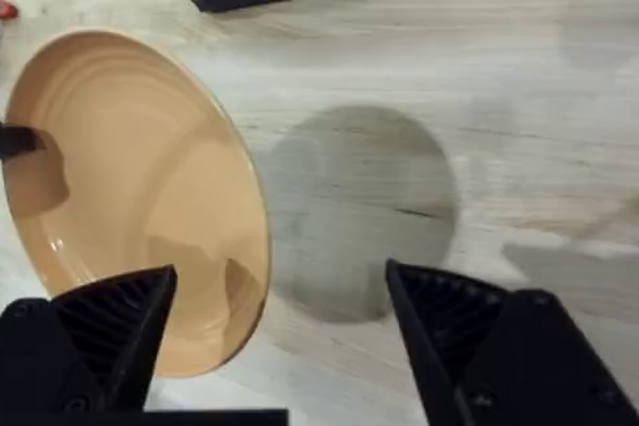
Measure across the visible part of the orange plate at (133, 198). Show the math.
Physical size: about 16.4 cm
Edge pixels: (55, 39), (218, 365)
Size in pixels = sqrt((218 - 55)^2 + (365 - 39)^2) = 364 px
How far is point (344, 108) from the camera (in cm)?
40.3
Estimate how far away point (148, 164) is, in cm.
23.7
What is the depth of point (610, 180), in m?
0.300
